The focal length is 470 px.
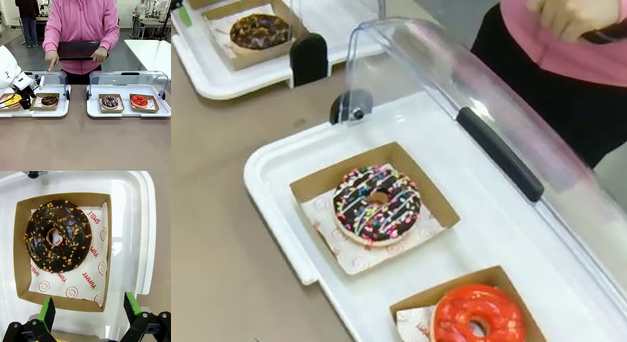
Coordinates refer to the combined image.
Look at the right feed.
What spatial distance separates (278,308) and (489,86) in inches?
11.50

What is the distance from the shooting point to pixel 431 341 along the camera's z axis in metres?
0.420

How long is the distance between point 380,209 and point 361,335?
0.440 ft

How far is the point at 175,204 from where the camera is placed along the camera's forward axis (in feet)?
1.657

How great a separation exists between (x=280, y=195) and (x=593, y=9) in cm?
38.4

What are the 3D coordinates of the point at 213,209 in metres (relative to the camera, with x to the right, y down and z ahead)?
(-0.210, 0.039, 0.508)

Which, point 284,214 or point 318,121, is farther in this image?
point 318,121

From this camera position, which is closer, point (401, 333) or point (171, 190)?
point (401, 333)

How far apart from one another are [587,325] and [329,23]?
590 mm

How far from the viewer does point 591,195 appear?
1.166ft

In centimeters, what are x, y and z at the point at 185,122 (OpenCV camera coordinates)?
(-28.0, -7.0, 58.5)

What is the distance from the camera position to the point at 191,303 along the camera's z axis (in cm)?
43.4

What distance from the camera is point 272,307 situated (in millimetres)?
447

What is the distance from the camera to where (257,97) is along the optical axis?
628mm

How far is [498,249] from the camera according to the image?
522mm

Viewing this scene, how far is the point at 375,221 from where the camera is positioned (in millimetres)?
486

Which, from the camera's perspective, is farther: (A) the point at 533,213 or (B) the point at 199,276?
(A) the point at 533,213
